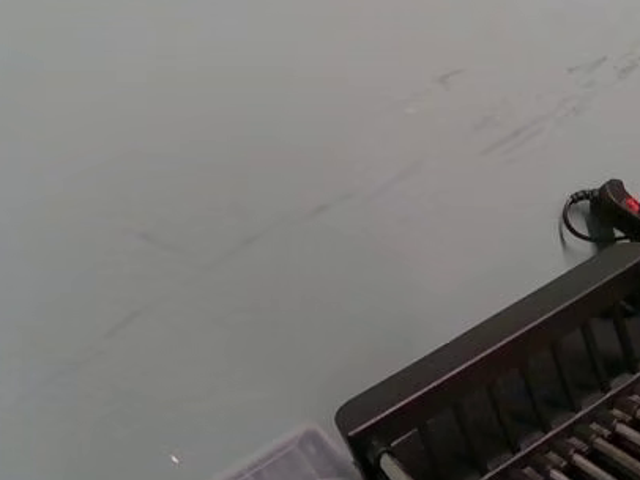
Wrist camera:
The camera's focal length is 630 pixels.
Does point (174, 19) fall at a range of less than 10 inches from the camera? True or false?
false

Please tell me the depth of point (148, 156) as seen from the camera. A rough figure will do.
15 inches

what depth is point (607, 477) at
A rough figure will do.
14 inches

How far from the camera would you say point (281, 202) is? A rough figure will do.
16 inches

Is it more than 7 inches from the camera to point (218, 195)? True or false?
true

